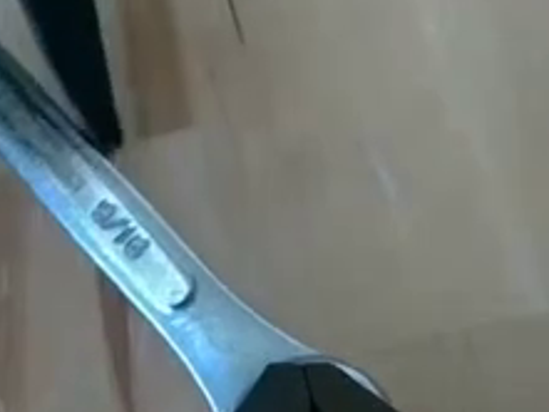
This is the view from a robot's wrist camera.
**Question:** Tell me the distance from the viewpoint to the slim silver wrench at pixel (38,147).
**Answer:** Approx. 10.6 centimetres.

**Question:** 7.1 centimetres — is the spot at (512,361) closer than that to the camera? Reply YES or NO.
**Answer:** NO.

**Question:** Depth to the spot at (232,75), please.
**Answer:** Approx. 10.7 centimetres.

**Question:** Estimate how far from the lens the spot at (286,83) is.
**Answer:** Approx. 10.5 centimetres.

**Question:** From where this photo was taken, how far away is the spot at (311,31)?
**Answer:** Approx. 10.7 centimetres.

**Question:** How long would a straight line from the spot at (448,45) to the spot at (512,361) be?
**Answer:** Approx. 4.0 centimetres.

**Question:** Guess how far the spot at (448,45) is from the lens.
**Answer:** Approx. 10.4 centimetres.

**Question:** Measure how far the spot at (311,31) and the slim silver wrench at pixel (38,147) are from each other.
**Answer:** Approx. 3.9 centimetres.

